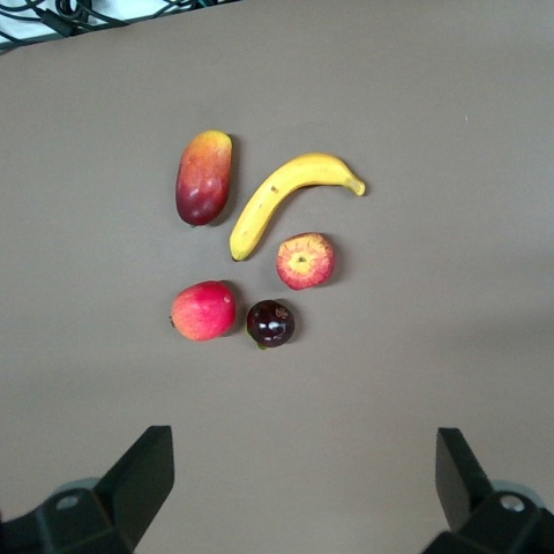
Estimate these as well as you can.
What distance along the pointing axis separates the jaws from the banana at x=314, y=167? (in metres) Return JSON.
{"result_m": 0.396}

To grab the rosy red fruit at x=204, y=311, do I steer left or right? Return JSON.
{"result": "left"}

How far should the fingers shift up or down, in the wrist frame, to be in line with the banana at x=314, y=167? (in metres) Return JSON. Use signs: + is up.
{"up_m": 0.167}

